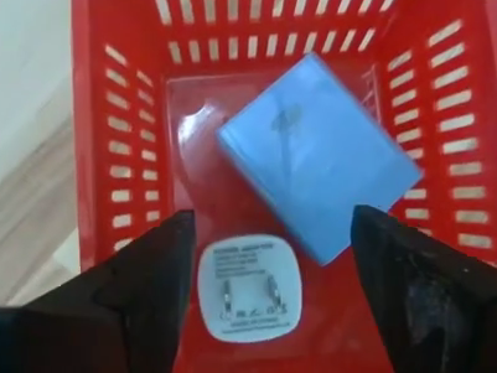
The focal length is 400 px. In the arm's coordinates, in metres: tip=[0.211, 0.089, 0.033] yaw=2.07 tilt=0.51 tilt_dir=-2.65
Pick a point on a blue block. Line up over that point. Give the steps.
Blue block: pixel (315, 161)
Going straight down, the gripper lands at: (274, 226)
Offset right in the image ≈ 0.013 m
Offset up in the image ≈ 0.019 m
Image right, in the arm's axes = (cos(yaw), sin(yaw)) = (cos(2.07), sin(2.07)) = (-0.479, 0.878)
Image up, in the arm's axes = (-sin(yaw), cos(yaw)) = (-0.878, -0.479)
Move = offset right · image right + offset up · image up = 0.013 · (-0.479, 0.878) + 0.019 · (-0.878, -0.479) = (-0.023, 0.002) m
Target = tip + move = (0.211, 0.089) + (-0.023, 0.002) = (0.188, 0.091) m
Distance to move = √((-0.023)² + 0.002²) = 0.023 m
Lined up before moving (within 0.02 m)? 0.023 ≥ 0.02, so no
